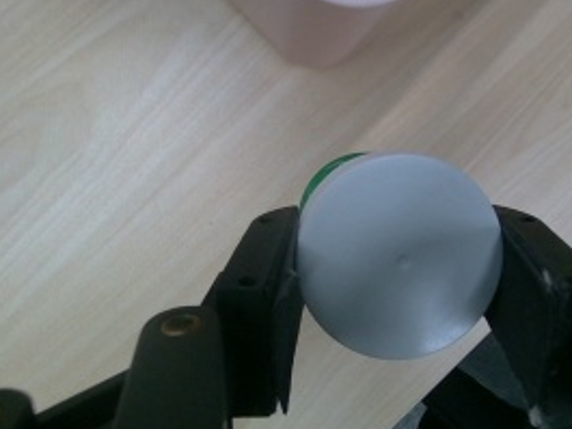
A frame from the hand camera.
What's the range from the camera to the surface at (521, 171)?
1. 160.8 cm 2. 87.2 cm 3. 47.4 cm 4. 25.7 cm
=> 4. 25.7 cm
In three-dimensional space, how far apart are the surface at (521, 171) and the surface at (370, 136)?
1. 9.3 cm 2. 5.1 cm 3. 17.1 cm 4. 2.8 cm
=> 1. 9.3 cm
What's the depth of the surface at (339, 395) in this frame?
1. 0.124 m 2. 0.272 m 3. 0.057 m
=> 2. 0.272 m
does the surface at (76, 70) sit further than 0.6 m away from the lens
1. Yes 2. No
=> 2. No
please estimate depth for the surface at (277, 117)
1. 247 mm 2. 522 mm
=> 1. 247 mm
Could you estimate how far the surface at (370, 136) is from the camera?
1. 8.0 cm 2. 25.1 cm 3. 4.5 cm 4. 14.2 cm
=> 2. 25.1 cm
